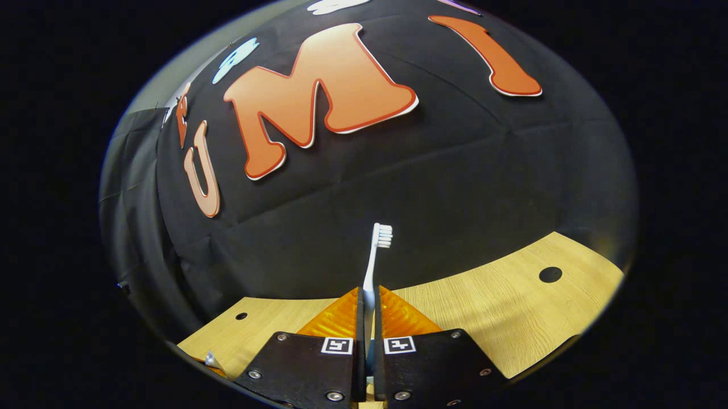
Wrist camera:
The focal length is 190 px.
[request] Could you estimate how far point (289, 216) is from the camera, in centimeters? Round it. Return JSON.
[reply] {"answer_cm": 36}
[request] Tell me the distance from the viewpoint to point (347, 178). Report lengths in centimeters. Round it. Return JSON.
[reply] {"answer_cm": 31}
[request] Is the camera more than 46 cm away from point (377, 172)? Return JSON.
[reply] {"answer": false}
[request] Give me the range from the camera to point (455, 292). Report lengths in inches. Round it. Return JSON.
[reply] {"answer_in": 12}
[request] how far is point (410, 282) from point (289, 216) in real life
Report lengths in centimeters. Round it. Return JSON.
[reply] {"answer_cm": 32}
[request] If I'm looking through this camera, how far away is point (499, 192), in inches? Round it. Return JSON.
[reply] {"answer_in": 11}
